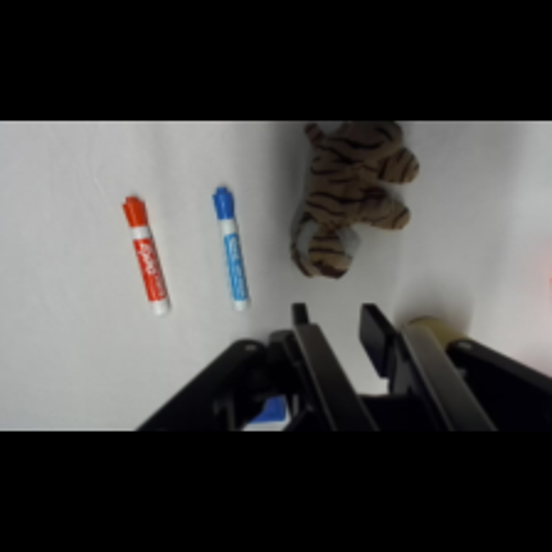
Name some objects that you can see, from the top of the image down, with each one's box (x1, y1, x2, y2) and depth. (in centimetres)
- tiger plush toy: [291, 121, 419, 278]; 24.0 cm
- blue marker: [214, 187, 251, 310]; 28.5 cm
- red marker: [123, 197, 170, 315]; 29.6 cm

